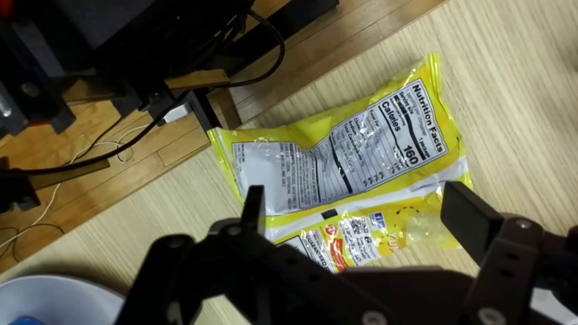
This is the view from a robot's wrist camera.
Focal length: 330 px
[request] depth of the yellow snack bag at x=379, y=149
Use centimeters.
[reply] About 20.2 cm
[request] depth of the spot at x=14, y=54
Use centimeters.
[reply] About 17.8 cm
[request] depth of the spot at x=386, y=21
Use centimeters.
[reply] About 90.7 cm
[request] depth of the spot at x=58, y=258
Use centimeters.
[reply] About 30.7 cm
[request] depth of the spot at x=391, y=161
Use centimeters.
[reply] About 20.1 cm
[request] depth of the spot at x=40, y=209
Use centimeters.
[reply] About 118.8 cm
